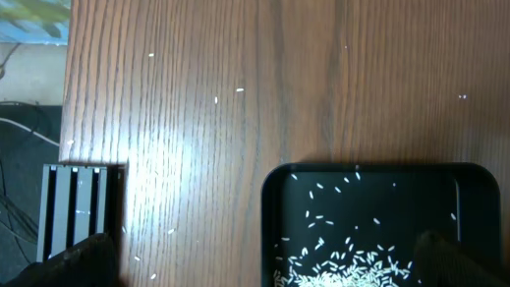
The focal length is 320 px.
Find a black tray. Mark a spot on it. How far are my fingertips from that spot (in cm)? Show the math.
Where the fingertips would meet: pixel (262, 249), depth ≈ 9.5 cm
Black tray: pixel (406, 195), depth ≈ 28.6 cm
Ahead = object depth − fingertip depth = 28.6 − 9.5 = 19.1 cm
Right of the fingertips ≈ 12.8 cm
Down from the fingertips ≈ 1.9 cm
Straight-line distance = √(ahead² + right² + down²) = √(19.1² + 12.8² + 1.9²) = 23.1 cm
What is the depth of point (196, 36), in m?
0.302
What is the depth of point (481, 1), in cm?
29.4
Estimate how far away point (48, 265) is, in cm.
6.9
